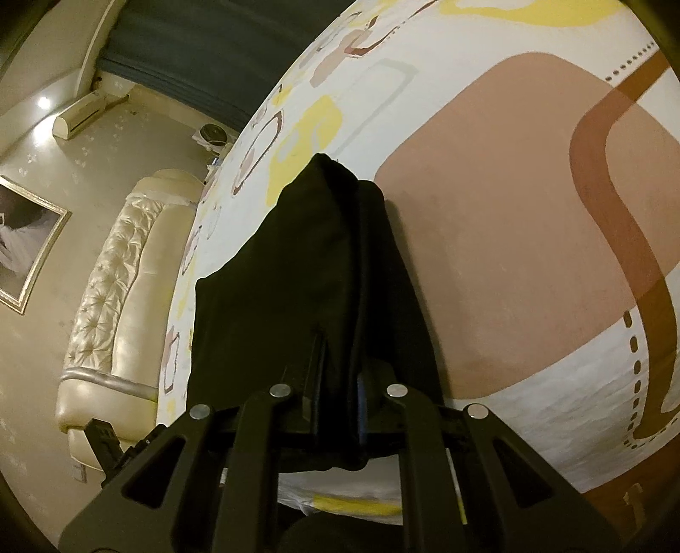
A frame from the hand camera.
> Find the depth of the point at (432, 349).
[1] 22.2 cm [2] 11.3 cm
[2]
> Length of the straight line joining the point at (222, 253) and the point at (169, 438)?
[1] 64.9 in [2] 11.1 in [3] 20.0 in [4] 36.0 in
[3]
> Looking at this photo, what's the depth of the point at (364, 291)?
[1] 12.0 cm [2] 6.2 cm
[1]
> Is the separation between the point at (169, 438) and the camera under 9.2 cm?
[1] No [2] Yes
[2]
